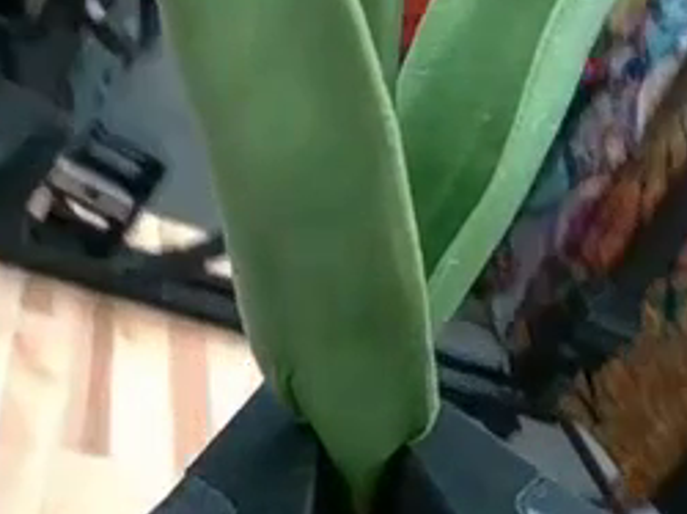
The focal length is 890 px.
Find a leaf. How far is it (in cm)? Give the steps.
Pixel: (265, 26)
Opposite edges: (203, 134), (380, 83)
Size in the image = √((380 − 203)² + (134 − 83)²) = 184 px
True size ≈ 1.7 cm
Depth = focal length × true size / size in the image = 890 × 1.7 / 184 = 8.2 cm
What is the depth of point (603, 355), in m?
0.94
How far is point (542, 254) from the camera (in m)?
3.19
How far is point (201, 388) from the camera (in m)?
0.78
